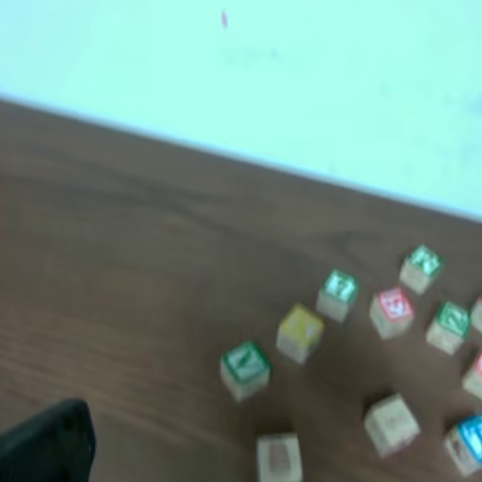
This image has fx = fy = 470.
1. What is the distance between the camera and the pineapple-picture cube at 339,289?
Roughly 449 millimeters
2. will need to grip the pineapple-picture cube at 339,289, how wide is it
Roughly 33 millimeters
